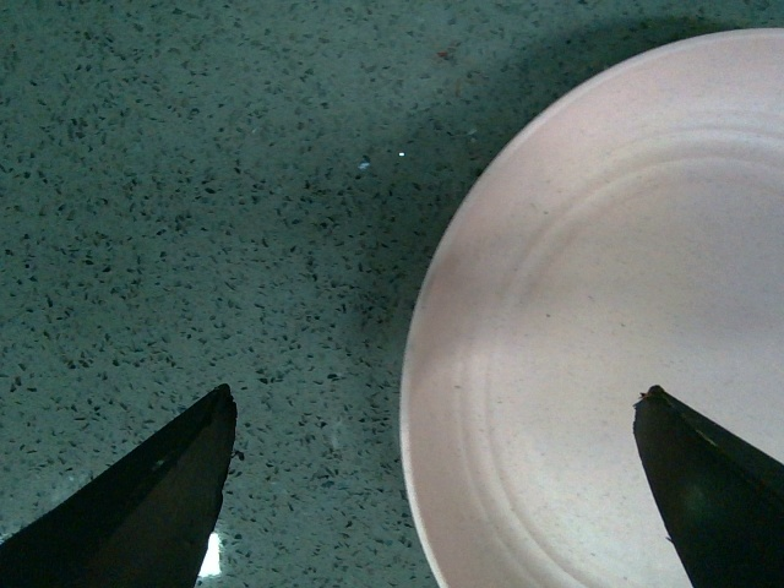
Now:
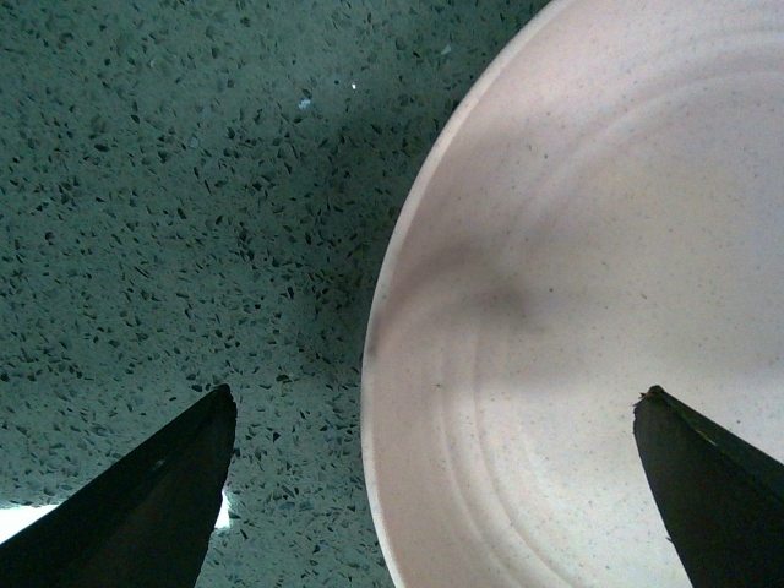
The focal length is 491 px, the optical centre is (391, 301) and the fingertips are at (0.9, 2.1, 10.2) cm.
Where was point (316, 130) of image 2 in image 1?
[371, 185]
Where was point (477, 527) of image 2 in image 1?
[484, 509]
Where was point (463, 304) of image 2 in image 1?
[479, 323]
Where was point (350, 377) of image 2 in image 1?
[386, 379]
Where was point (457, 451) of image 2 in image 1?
[470, 443]
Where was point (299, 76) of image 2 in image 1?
[361, 145]
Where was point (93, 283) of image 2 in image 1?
[192, 292]
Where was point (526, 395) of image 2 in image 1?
[527, 400]
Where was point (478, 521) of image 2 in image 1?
[485, 503]
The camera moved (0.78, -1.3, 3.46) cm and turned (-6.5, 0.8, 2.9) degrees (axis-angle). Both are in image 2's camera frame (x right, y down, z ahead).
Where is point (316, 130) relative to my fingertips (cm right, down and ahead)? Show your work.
In image 1: (371, 185)
Lens distortion: small
Corrected for the turn = (371, 185) rotated by (6.5, -0.8, -2.9) degrees = (356, 126)
Shift in x = 356 − 316 = 40 px
Pixels from centre = 356 − 391 = -35 px
Depth = (focal length × move right − pixels from centre × move ahead) ÷ shift = (491 × 0.78 − (-35) × 3.46) ÷ 40 = (382.98 − (-121.1)) ÷ 40 = 504.08 ÷ 40 = 12.6 cm
Right of the camera = (x − centre x) × depth ÷ focal length = (316 − 391) × 12.6 ÷ 491 = -1.9 cm
Down from the camera = (y − centre y) × depth ÷ focal length = (130 − 301) × 12.6 ÷ 491 = -4.4 cm
From the fingertips = (right, down, depth) − fingertips = (-1.9, -4.4, 12.6) − (0.9, 2.1, 10.2) = (-2.8, -6.5, 2.4) cm
If I closed now, would that point be between the fingertips? no
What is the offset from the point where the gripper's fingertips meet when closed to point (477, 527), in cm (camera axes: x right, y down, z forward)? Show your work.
In image 1: (484, 509)
Lens distortion: small
Corrected for the turn = (484, 509) rotated by (6.5, -0.8, -2.9) degrees = (482, 441)
Shift in y = 441 − 527 = -86 px
Pixels from centre = 441 − 301 = 140 px
Depth = (focal length × move down − pixels from centre × move ahead) ÷ shift = (491 × (-1.3) − 140 × 3.46) ÷ (-86) = (-638.3 − 484.4) ÷ (-86) = -1122.7 ÷ (-86) = 13.1 cm
Right of the camera = (x − centre x) × depth ÷ focal length = (477 − 391) × 13.1 ÷ 491 = 2.3 cm
Down from the camera = (y − centre y) × depth ÷ focal length = (527 − 301) × 13.1 ÷ 491 = 6.0 cm
From the fingertips = (right, down, depth) − fingertips = (2.3, 6.0, 13.1) − (0.9, 2.1, 10.2) = (1.4, 3.9, 2.9) cm
If I closed now, would that point be between the fingertips? no
